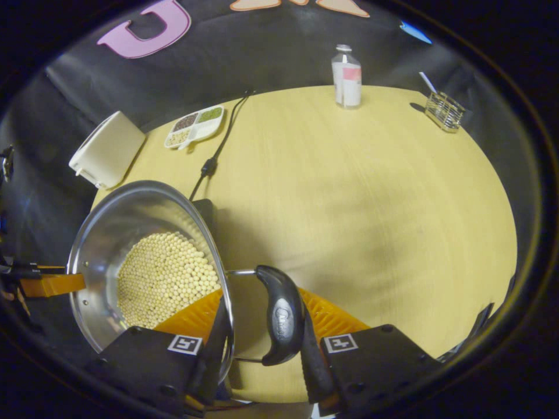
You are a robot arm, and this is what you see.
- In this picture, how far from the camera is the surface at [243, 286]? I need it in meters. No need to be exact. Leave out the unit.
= 0.21
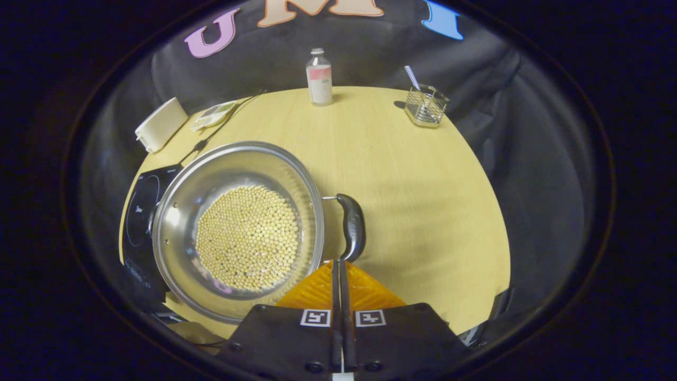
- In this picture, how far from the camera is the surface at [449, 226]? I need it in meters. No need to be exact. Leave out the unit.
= 0.23
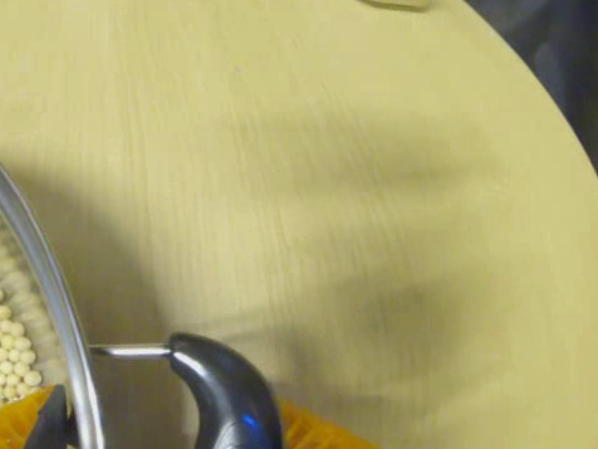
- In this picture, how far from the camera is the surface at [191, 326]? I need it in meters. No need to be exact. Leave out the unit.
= 0.15
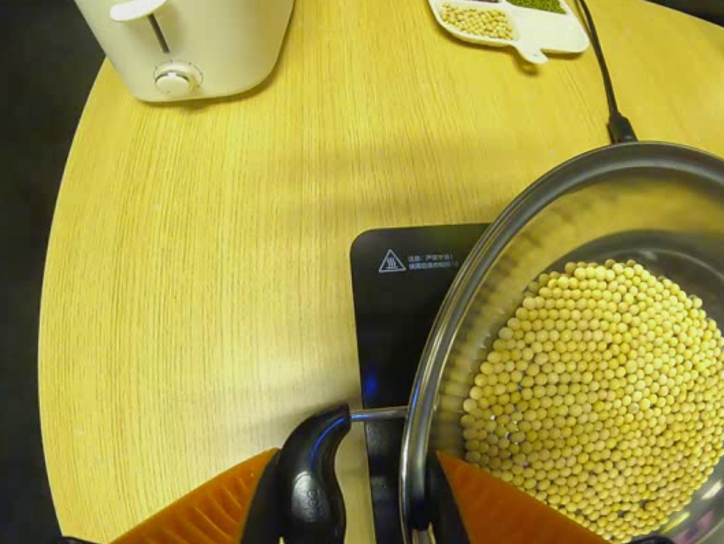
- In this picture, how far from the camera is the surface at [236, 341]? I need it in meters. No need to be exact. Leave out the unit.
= 0.26
